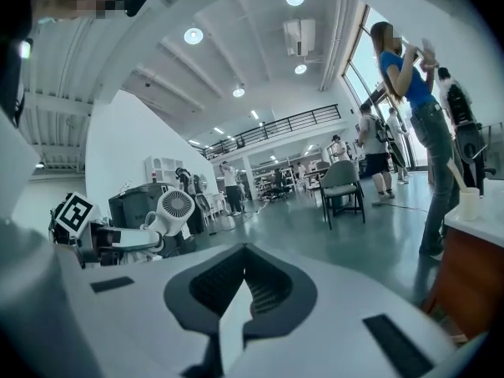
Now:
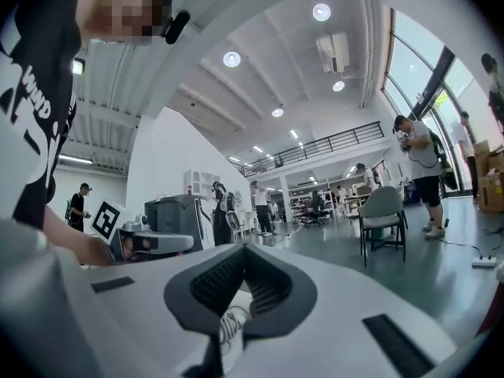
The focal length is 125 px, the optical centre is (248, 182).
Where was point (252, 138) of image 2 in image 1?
[212, 119]
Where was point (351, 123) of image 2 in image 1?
[310, 105]
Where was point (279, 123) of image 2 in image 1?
[239, 104]
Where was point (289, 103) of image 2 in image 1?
[251, 84]
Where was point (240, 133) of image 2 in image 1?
[199, 114]
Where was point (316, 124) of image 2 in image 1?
[276, 105]
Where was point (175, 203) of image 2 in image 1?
[142, 193]
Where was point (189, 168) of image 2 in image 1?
[148, 155]
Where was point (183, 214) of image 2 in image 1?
[153, 204]
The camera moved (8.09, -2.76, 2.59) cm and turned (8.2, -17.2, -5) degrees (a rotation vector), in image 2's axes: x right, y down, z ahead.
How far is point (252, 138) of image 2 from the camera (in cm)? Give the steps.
Same point in image 1: (212, 119)
Lens distortion: too large to triangulate
Depth ≈ 740.8 cm
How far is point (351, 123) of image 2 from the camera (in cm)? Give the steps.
Same point in image 1: (310, 105)
Lens distortion: too large to triangulate
Depth ≈ 452.2 cm
